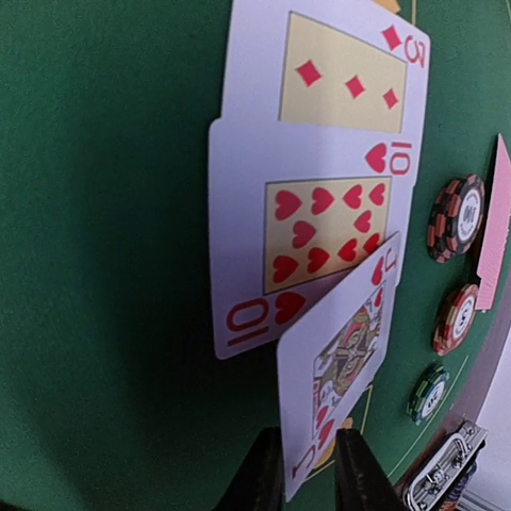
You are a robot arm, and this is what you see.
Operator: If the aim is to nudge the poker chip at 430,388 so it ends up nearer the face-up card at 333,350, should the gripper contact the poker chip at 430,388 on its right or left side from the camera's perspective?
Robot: Right
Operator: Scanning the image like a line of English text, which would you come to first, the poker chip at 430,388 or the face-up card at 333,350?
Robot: The face-up card
